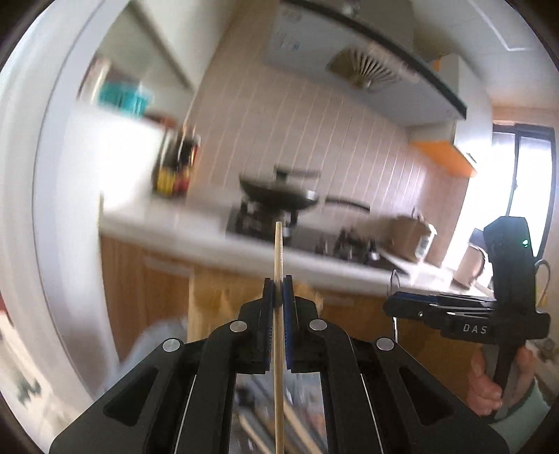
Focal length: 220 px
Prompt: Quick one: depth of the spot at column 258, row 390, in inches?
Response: 10.2 in

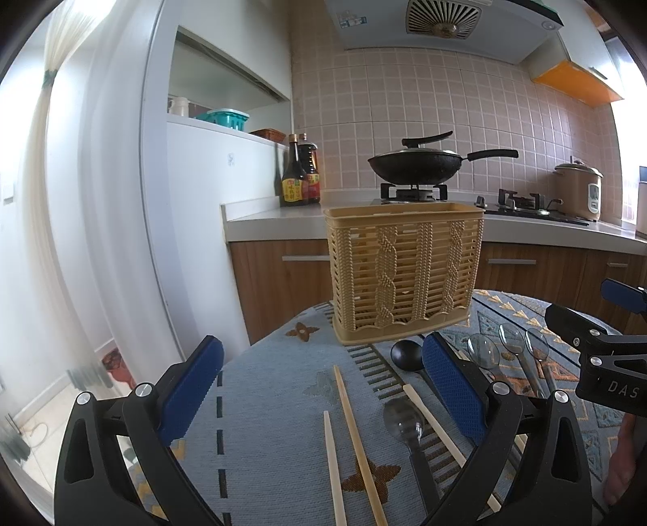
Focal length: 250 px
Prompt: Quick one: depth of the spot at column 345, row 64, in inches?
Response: 33.3 in

